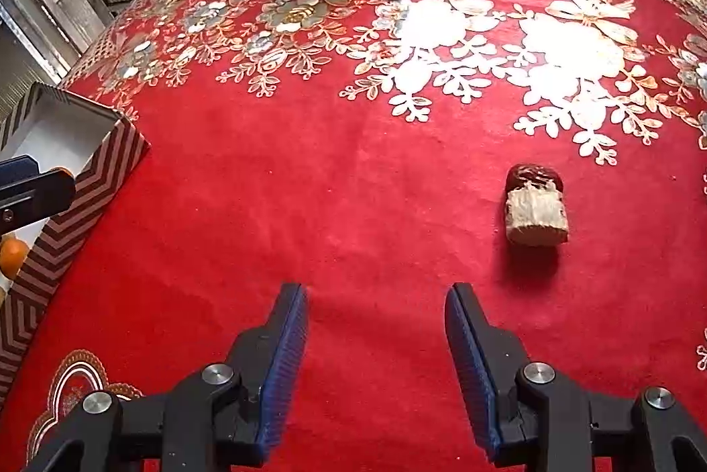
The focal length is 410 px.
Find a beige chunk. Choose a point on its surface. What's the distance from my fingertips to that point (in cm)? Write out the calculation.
Where the fingertips would meet: pixel (372, 304), depth ≈ 12.9 cm
Beige chunk: pixel (535, 217), depth ≈ 16.1 cm
Forward = object depth - fingertip depth = 16.1 - 12.9 = 3.2 cm
Right of the fingertips ≈ 6.7 cm
Down from the fingertips ≈ -2.5 cm
Total distance = √(forward² + right² + down²) = √(3.2² + 6.7² + (-2.5)²) = 7.8 cm
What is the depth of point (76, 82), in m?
0.36
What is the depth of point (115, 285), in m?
0.22
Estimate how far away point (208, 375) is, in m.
0.08
